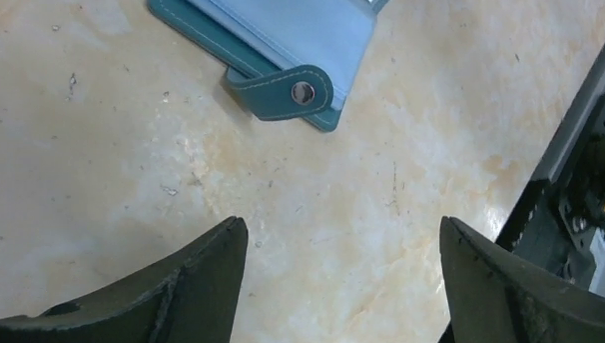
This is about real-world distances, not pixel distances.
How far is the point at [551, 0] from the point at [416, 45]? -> 9.1 inches
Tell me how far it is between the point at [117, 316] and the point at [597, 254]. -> 18.3 inches
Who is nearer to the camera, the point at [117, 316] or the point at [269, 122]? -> the point at [117, 316]
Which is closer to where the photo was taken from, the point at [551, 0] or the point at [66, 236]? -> the point at [66, 236]
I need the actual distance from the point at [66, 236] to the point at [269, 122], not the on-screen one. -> 3.8 inches
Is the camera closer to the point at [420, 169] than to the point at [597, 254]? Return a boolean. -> true
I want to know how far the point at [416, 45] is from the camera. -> 11.0 inches
